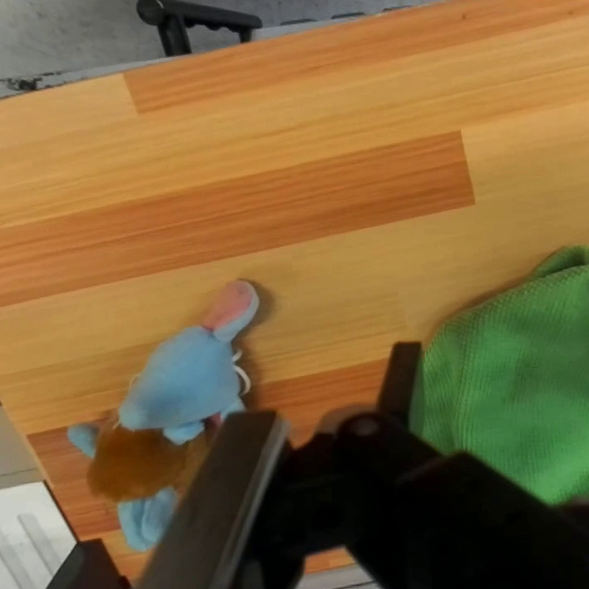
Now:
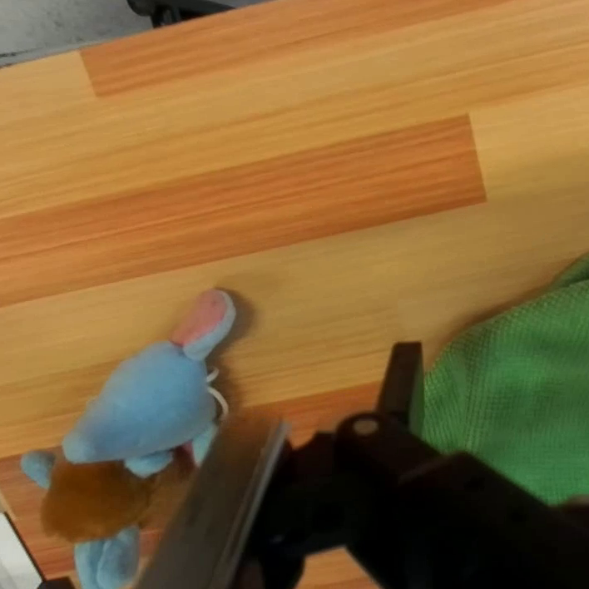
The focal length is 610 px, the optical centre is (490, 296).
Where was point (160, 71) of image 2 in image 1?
[193, 92]
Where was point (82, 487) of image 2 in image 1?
[126, 453]
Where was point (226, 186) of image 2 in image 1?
[251, 191]
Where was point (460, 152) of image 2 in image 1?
[452, 162]
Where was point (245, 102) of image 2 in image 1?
[268, 119]
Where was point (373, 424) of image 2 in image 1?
on the gripper
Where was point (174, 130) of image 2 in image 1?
[205, 142]
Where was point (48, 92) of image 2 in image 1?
[93, 109]
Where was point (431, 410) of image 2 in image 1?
[427, 384]
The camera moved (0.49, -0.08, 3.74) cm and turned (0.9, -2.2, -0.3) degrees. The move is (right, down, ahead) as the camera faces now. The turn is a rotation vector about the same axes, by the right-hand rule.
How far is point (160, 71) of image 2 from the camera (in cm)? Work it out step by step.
In image 1: (193, 92)
Lens distortion: small
With the camera's turn undone = (193, 92) rotated by (-0.9, 2.2, 0.3) degrees = (224, 105)
Parallax in x = 224 − 160 = 64 px
Pixels from centre = 224 − 490 = -266 px
Depth = (focal length × move right − pixels from centre × move ahead) / parallax = (610 × 0.49 − (-266) × 3.74) / 64 = (298.9 − (-994.84)) / 64 = 1293.74 / 64 = 20.2 cm
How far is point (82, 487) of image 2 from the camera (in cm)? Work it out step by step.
In image 1: (126, 453)
Lens distortion: small
With the camera's turn undone = (126, 453) rotated by (-0.9, 2.2, 0.3) degrees = (155, 458)
Parallax in x = 155 − 82 = 73 px
Pixels from centre = 155 − 490 = -335 px
Depth = (focal length × move right − pixels from centre × move ahead) / parallax = (610 × 0.49 − (-335) × 3.74) / 73 = (298.9 − (-1252.9)) / 73 = 1551.8 / 73 = 21.3 cm
